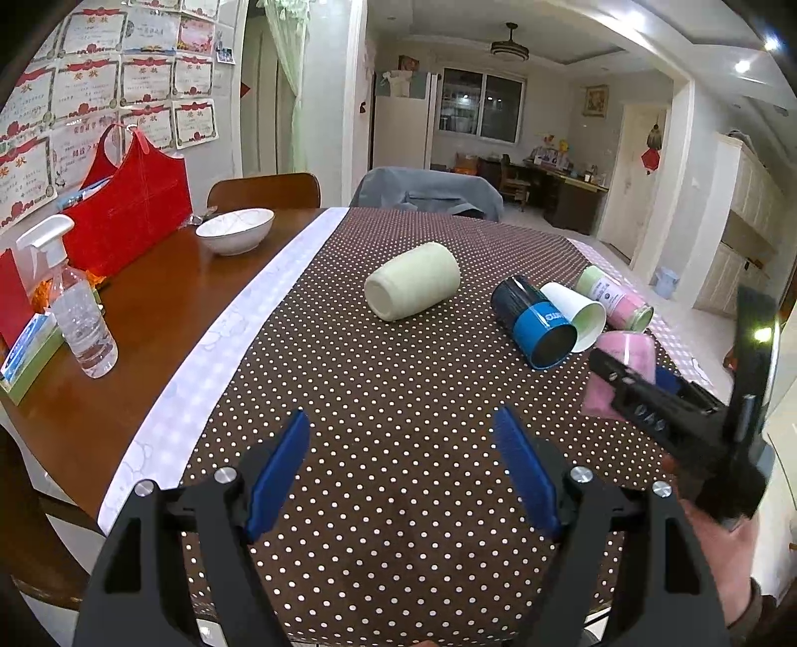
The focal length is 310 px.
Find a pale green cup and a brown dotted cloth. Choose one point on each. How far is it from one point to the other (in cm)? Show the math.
Pale green cup: at (414, 286), depth ≈ 35.0 cm
Brown dotted cloth: at (399, 398), depth ≈ 28.3 cm
Offset in the image plane ≈ 11.6 cm
Depth offset = 35.0 - 28.3 = 6.7 cm
Total distance = sqrt(offset in the image plane^2 + depth offset^2) = sqrt(11.6^2 + 6.7^2) = 13.4 cm
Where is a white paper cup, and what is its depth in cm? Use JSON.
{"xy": [578, 314], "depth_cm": 34.7}
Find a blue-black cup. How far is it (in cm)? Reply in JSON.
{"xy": [538, 321], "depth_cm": 30.5}
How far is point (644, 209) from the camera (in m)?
2.620
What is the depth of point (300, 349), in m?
0.327
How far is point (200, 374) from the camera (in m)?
0.278
